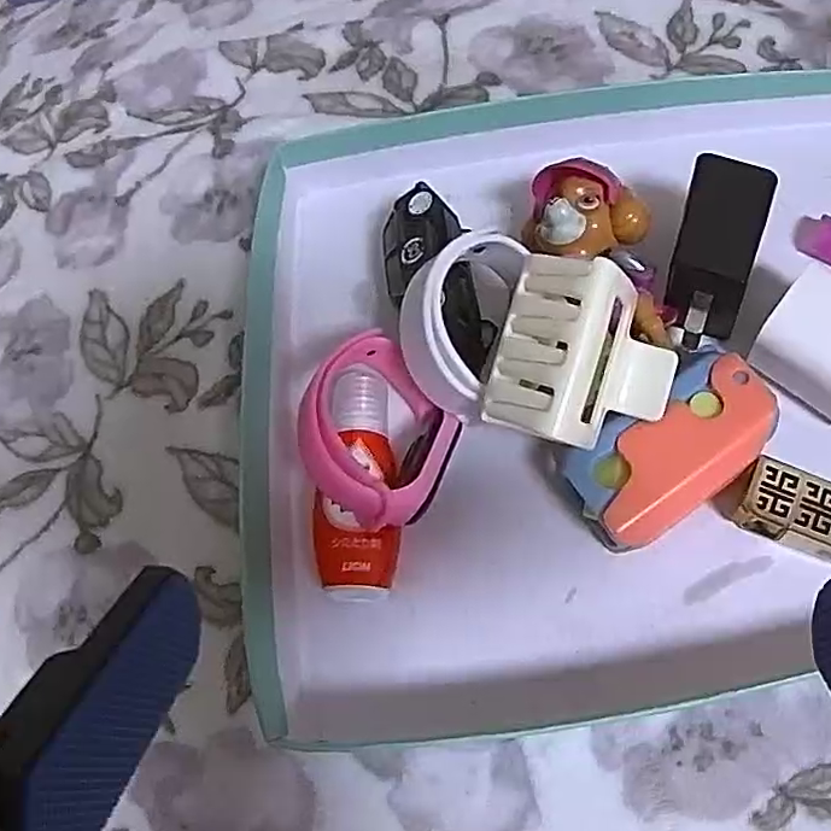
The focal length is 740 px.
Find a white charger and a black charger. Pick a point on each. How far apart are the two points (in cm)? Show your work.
White charger: at (829, 338), depth ≈ 22.6 cm
Black charger: at (715, 230), depth ≈ 23.4 cm
Gap in the image plane ≈ 5.1 cm
Depth gap = 23.4 − 22.6 = 0.8 cm
Distance = √(gap in the image plane² + depth gap²) = √(5.1² + 0.8²) = 5.2 cm
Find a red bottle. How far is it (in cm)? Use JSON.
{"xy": [352, 543], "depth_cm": 21.5}
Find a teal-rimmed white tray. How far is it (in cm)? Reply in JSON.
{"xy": [267, 468], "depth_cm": 23.7}
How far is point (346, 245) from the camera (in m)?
0.296
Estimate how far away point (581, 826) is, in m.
0.187
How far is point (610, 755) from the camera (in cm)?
19.7
